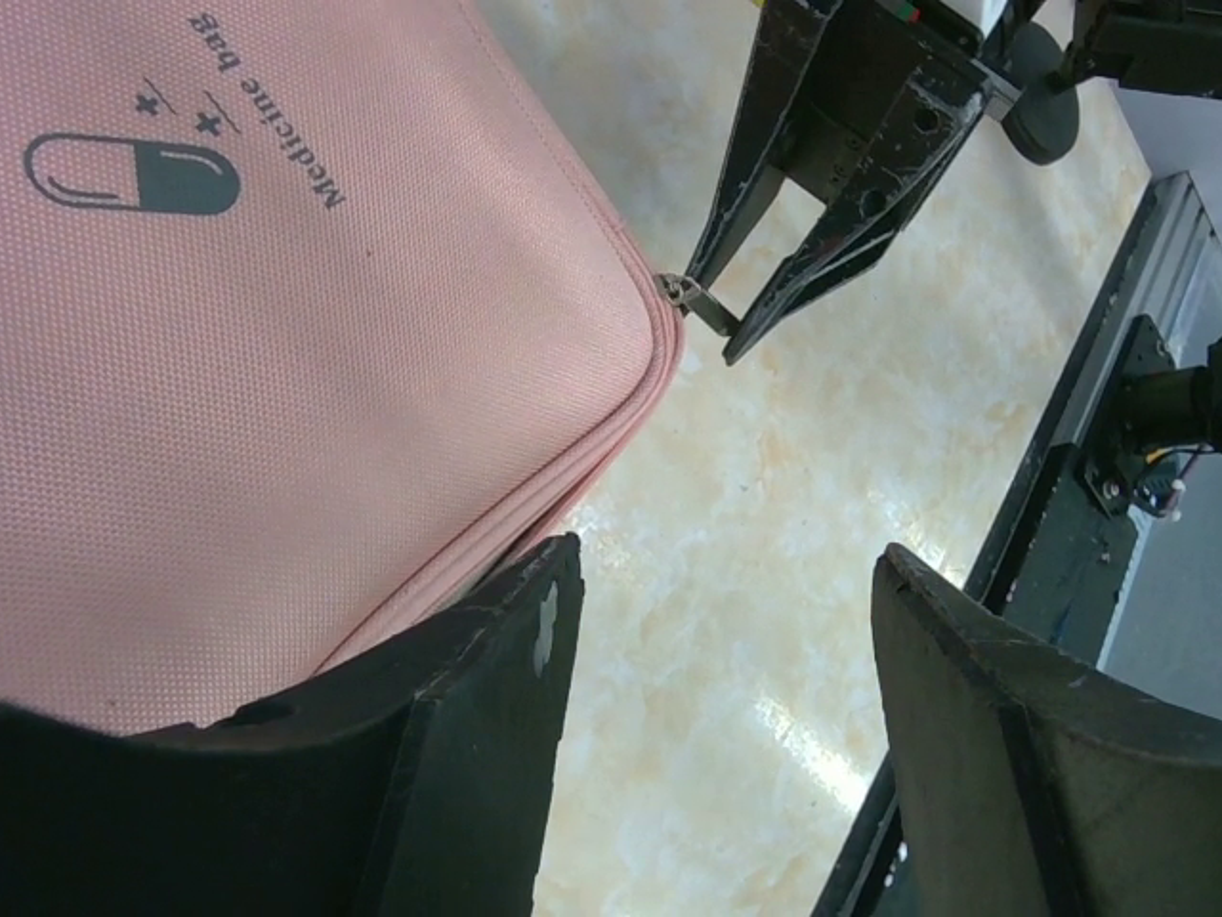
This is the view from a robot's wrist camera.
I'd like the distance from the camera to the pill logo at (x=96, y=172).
Roughly 7.5 in from the viewpoint.
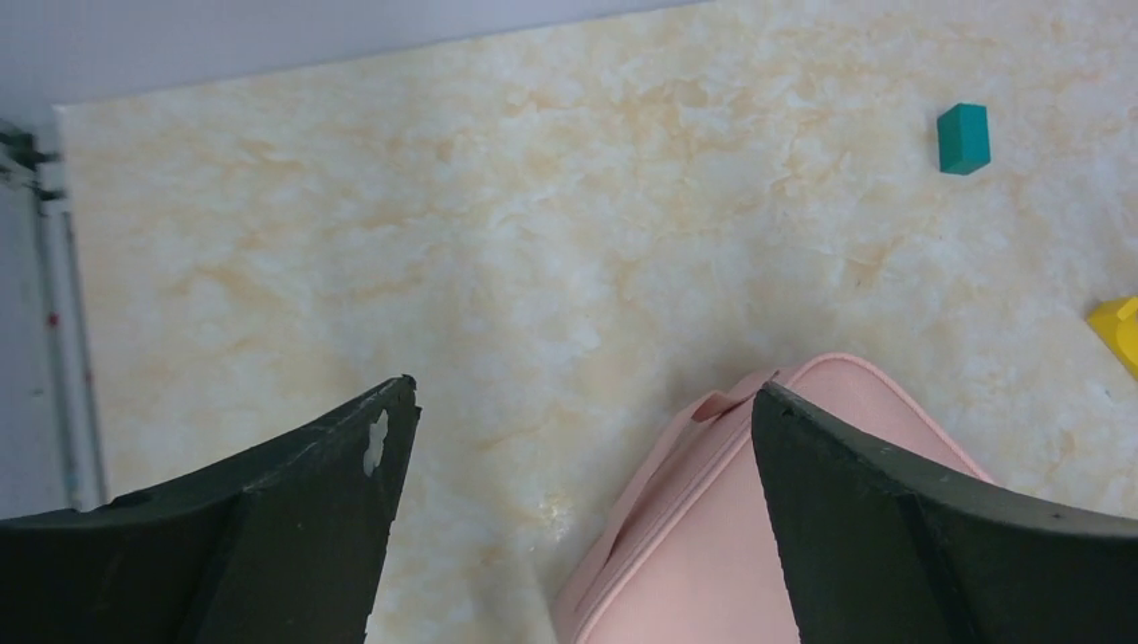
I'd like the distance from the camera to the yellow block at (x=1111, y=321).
Roughly 17.9 in from the viewpoint.
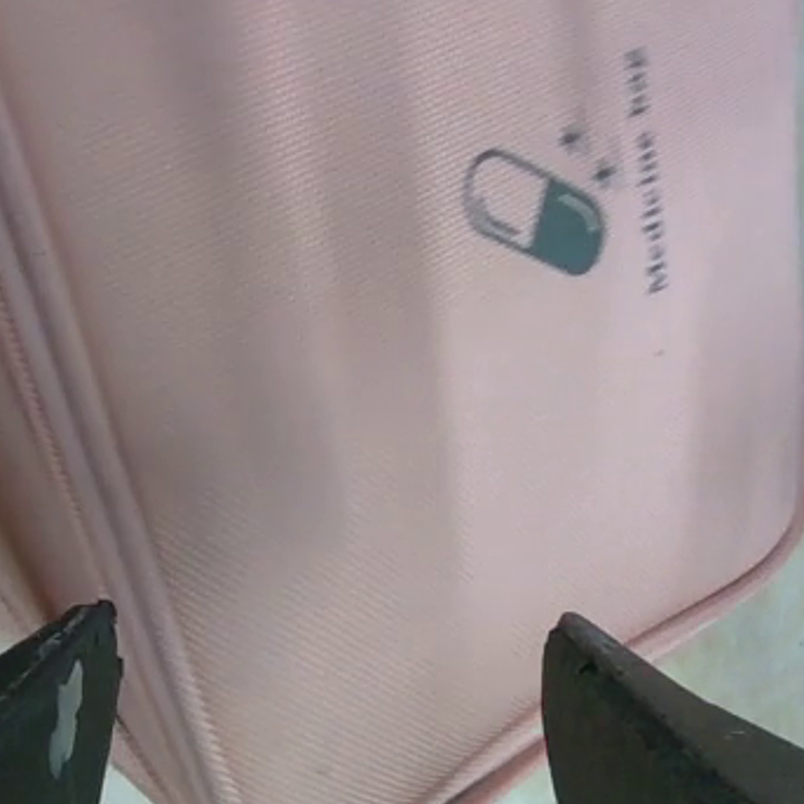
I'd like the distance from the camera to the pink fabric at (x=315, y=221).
Roughly 6.9 in from the viewpoint.
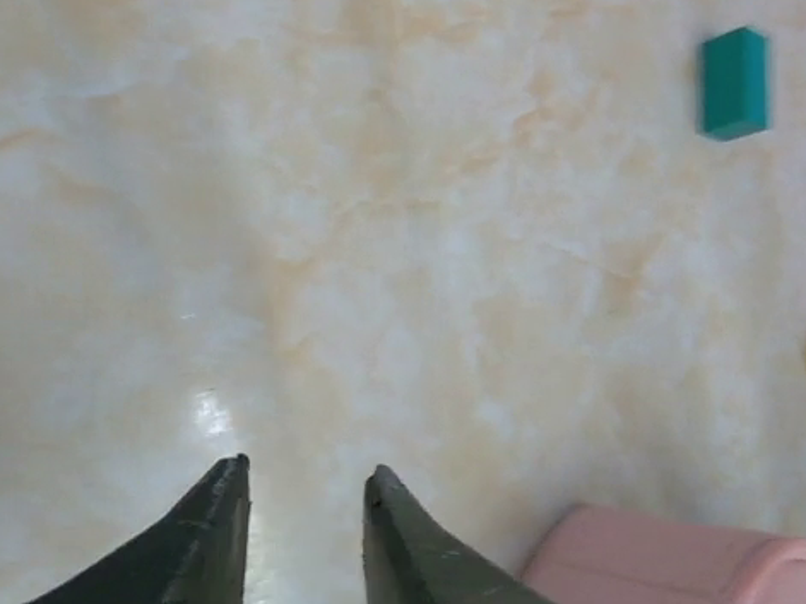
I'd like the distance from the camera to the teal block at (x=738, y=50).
Roughly 15.2 in from the viewpoint.
